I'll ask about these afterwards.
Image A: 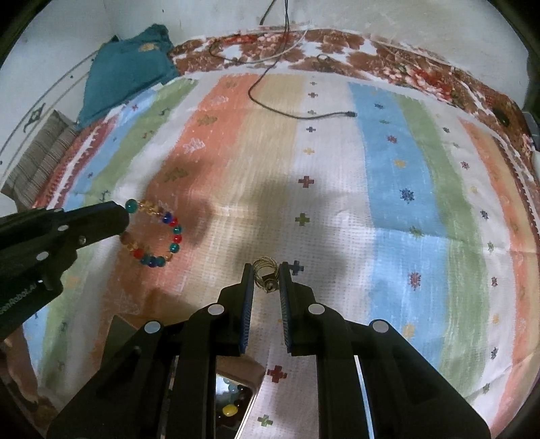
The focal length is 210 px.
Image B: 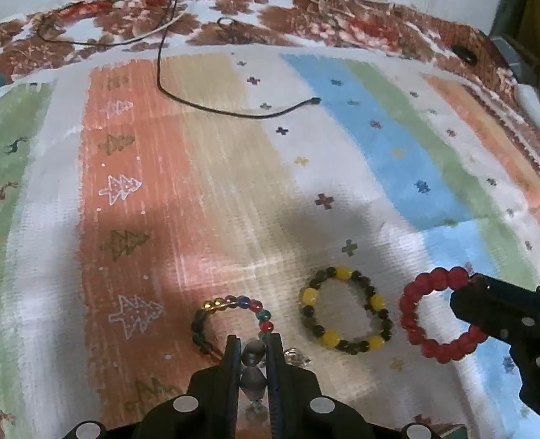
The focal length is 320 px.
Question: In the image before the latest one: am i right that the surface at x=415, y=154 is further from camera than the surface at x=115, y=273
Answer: Yes.

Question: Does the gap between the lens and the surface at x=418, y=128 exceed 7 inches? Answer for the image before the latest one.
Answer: Yes.

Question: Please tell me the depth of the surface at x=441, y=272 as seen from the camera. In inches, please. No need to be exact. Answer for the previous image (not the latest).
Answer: 7 inches.

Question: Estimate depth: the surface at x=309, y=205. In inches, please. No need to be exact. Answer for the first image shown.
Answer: 10 inches.

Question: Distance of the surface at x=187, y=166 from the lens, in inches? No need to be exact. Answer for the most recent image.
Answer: 12 inches.

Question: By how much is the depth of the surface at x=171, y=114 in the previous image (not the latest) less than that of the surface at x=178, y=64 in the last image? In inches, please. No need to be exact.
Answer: 2 inches.

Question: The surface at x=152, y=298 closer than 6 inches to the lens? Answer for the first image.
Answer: No.

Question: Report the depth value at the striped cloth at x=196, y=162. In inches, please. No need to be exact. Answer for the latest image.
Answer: 12 inches.

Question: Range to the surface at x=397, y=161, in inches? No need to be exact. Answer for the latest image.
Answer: 15 inches.

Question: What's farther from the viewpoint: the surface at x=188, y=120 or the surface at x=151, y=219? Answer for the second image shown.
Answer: The surface at x=188, y=120.

